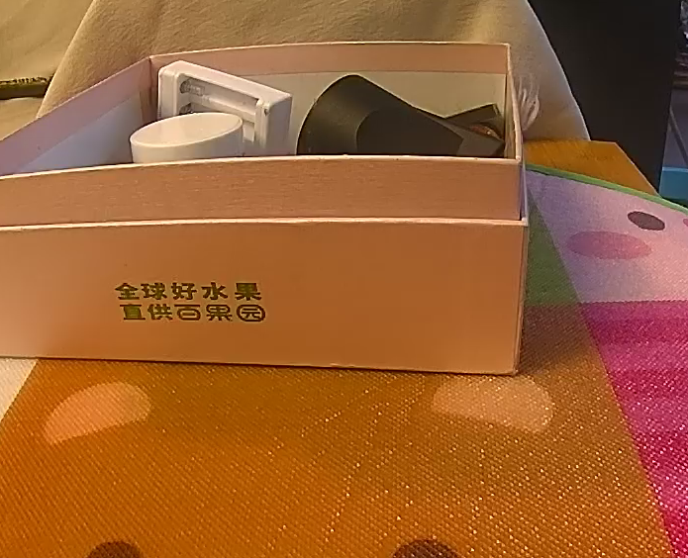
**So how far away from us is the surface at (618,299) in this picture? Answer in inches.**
9.8 in

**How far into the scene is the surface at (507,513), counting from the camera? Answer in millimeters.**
165 mm

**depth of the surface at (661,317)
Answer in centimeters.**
23.7 cm

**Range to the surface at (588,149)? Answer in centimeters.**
43.4 cm

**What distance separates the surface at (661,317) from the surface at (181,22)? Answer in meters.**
0.346 m

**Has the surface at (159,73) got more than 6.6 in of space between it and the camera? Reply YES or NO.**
YES

